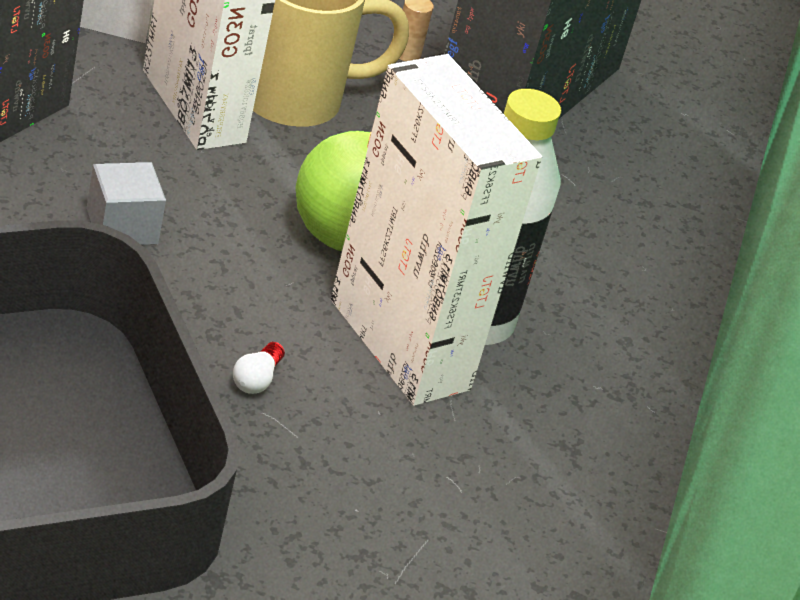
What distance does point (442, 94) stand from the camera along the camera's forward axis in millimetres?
1245

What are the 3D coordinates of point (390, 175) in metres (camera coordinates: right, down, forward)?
(-0.005, -0.069, 1.278)

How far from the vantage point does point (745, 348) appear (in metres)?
1.154

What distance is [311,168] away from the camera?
53.92 inches

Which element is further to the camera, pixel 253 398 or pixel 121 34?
pixel 121 34

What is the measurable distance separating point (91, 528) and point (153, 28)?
0.459 m

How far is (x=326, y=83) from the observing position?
147.3cm

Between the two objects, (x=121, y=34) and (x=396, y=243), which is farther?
(x=121, y=34)

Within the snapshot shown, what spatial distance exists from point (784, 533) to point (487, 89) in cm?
77.9

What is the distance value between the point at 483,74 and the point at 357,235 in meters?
0.201

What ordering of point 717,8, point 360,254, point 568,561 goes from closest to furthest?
point 568,561, point 360,254, point 717,8

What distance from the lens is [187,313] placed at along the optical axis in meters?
1.329

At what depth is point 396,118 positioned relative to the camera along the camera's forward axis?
1260 mm

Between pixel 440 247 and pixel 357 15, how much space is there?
25.9 centimetres

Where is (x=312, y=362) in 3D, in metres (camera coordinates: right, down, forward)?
(-0.050, 0.036, 1.319)

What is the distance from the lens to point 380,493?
125.0 centimetres

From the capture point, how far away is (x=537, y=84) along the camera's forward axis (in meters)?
1.478
